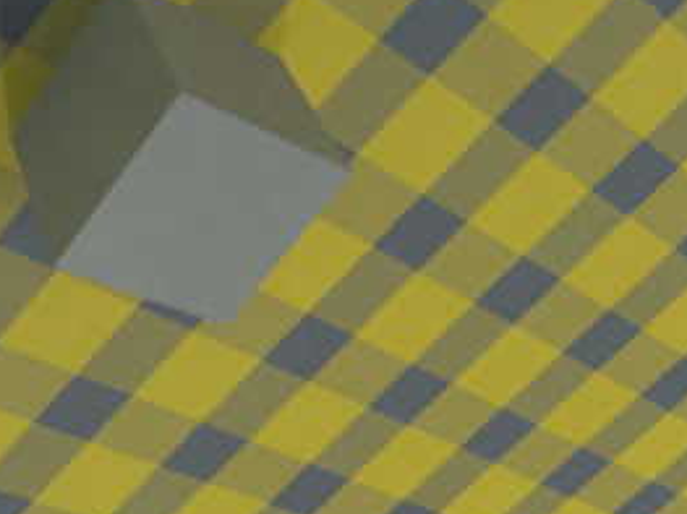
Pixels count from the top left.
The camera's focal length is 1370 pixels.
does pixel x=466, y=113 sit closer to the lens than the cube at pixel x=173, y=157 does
nope
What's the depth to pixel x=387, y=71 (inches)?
Looks like 10.2 in.
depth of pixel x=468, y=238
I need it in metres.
Roughly 0.297 m.
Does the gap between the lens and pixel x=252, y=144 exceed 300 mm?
nope
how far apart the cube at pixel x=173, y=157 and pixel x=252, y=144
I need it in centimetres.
The distance is about 1.3 cm.
